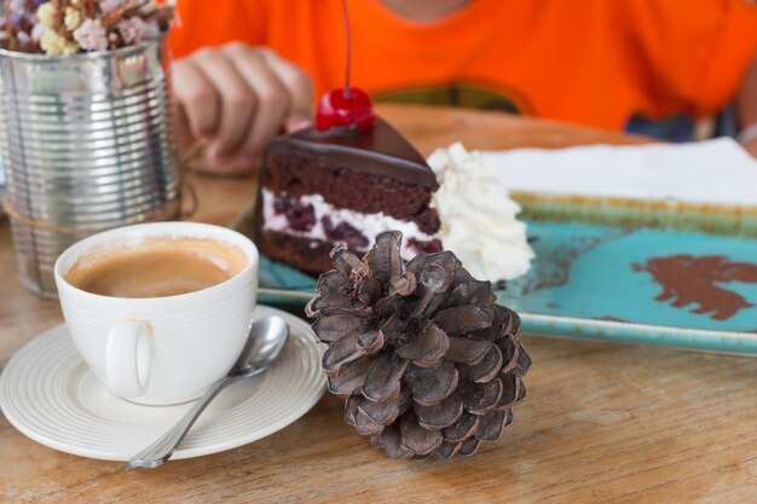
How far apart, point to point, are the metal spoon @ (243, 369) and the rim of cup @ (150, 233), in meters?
That's roughly 0.078 m.
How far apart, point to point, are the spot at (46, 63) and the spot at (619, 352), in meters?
That's roughly 0.297 m.
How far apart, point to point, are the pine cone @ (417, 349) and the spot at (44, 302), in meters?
That's roughly 0.246 m.
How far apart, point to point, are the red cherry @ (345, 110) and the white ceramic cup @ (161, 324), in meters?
That's roughly 0.221 m.
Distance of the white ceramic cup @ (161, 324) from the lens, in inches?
21.2 in from the camera.
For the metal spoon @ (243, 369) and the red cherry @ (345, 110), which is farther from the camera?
The red cherry, it's more distant.
